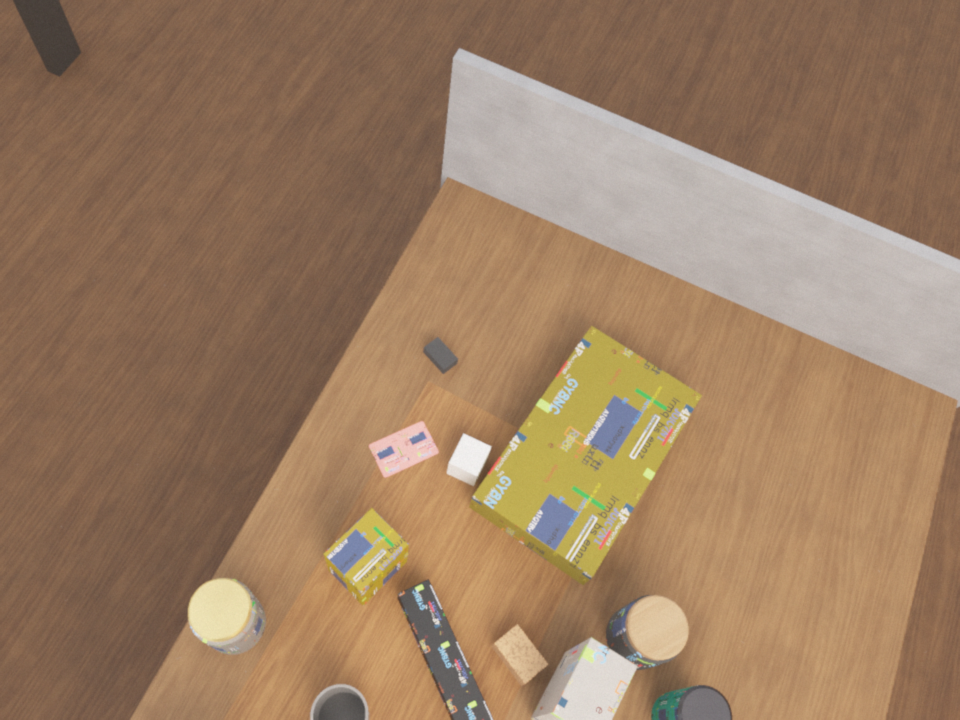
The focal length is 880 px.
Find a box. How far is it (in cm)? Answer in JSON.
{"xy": [519, 655], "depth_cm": 112.5}
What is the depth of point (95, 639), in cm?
174.4
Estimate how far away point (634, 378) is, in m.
1.272
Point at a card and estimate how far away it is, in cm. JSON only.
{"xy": [403, 449], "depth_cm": 125.9}
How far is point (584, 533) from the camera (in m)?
1.172
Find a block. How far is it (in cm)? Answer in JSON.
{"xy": [440, 355], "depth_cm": 130.6}
